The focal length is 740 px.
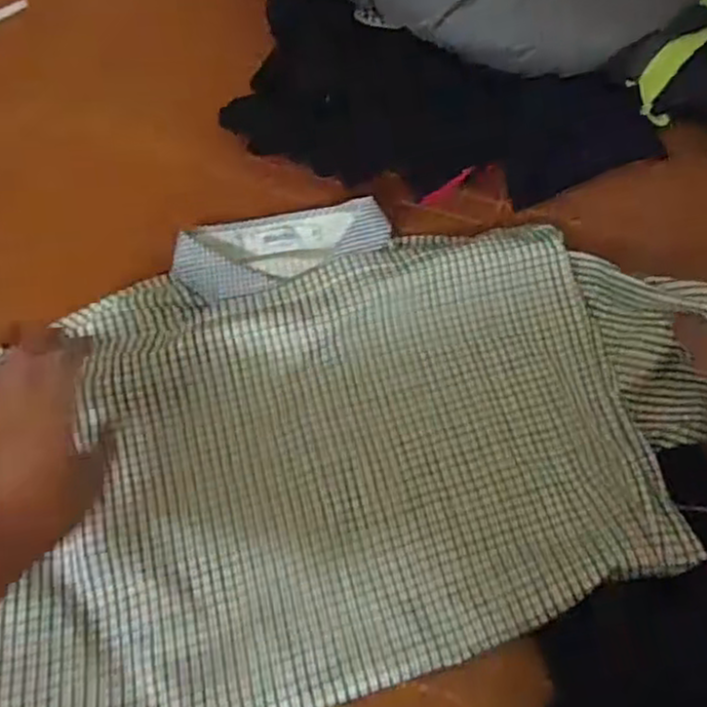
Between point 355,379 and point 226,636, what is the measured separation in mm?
203

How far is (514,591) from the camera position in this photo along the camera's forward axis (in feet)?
1.808

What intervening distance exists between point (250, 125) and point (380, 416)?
347 mm

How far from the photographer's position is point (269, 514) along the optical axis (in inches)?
23.12

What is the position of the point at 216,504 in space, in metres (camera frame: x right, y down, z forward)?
(-0.100, 0.109, 0.591)

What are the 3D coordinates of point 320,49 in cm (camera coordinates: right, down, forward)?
(-3.3, -30.5, 71.2)

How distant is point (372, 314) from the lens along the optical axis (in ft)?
2.069

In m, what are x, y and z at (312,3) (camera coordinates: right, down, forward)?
(-0.041, -0.346, 0.695)

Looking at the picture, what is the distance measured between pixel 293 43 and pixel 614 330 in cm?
42.0

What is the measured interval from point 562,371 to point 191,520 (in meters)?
0.313

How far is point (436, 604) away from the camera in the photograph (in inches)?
22.06

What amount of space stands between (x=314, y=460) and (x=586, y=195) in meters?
0.389

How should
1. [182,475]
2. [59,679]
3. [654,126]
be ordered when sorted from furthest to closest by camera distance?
1. [654,126]
2. [182,475]
3. [59,679]

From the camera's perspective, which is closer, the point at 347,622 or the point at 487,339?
the point at 347,622

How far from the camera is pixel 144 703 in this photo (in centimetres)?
53.7

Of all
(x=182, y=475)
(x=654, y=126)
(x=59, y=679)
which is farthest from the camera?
(x=654, y=126)

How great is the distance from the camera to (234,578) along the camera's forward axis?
572mm

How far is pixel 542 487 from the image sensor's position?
0.575 m

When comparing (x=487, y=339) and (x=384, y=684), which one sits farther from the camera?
(x=487, y=339)

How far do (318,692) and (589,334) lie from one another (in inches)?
13.27

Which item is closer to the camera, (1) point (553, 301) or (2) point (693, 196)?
(1) point (553, 301)

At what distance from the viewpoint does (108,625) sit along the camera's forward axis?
1.819ft

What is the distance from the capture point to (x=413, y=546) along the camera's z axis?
22.65 inches
